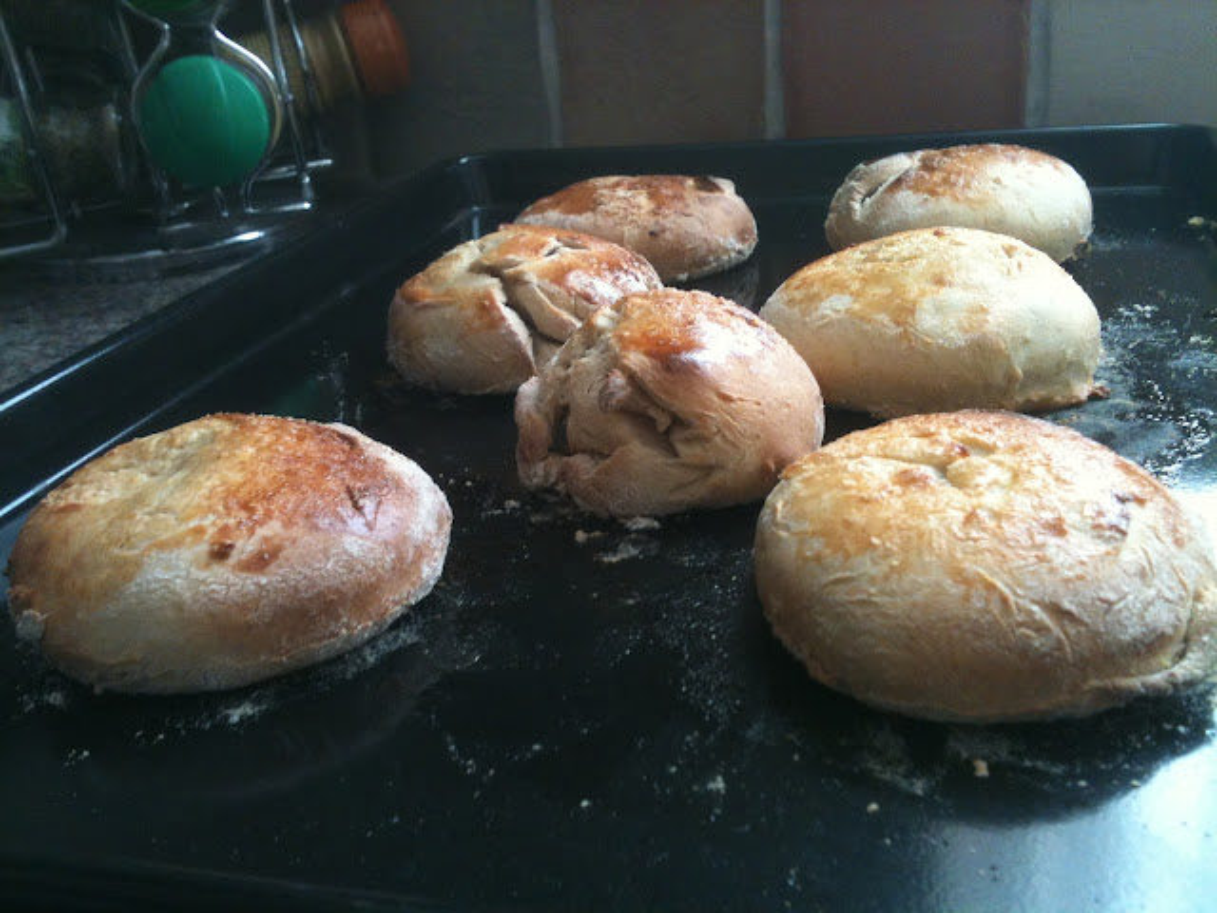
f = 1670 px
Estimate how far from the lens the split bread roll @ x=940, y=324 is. 17.0 inches.
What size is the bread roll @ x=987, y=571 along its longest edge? 3.7 inches.
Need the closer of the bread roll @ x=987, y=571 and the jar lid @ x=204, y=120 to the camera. The bread roll.
